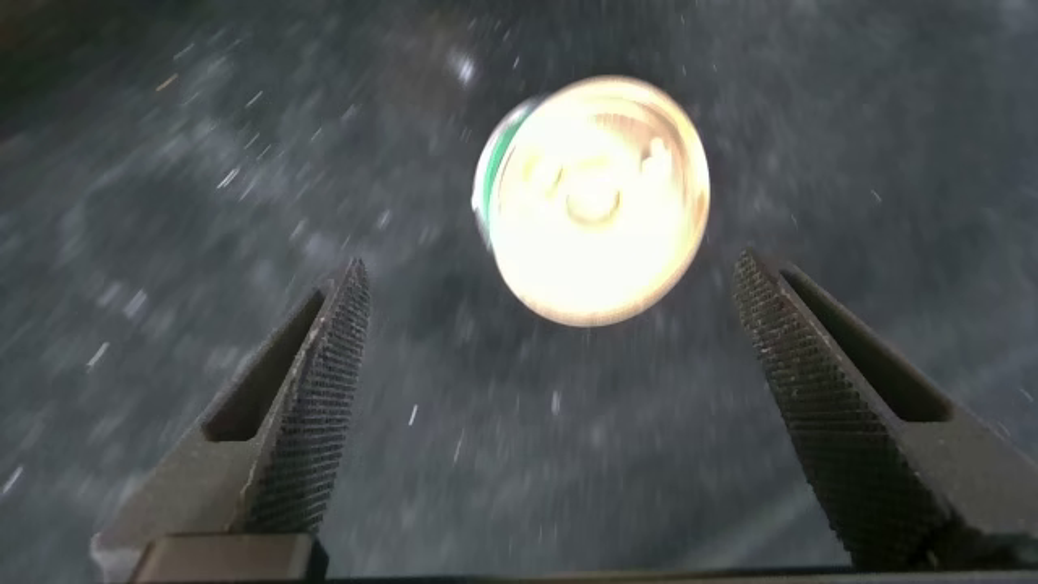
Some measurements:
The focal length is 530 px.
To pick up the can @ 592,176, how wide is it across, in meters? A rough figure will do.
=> I'd put it at 0.07 m.
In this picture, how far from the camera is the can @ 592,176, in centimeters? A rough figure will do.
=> It's 14 cm away.
